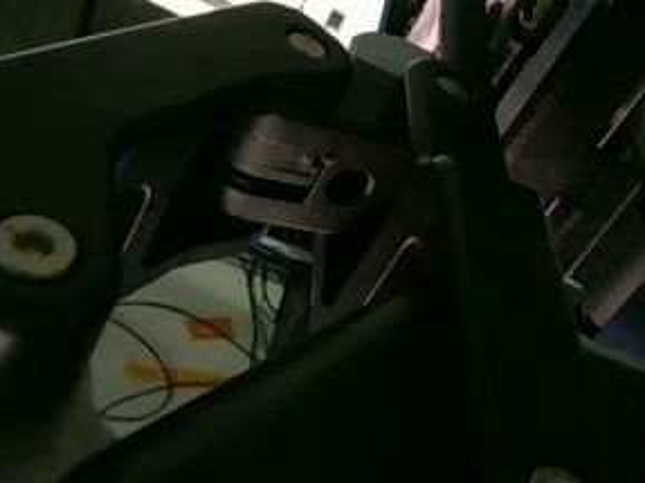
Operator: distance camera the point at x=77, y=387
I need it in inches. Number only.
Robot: 3.1
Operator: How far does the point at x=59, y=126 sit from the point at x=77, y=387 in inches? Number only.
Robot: 0.9
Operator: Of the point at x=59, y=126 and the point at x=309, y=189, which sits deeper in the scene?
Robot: point at x=309, y=189
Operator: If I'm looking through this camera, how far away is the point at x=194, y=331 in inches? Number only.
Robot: 67.4
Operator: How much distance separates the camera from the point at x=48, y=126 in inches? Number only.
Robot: 3.3
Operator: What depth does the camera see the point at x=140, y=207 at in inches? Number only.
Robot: 3.9
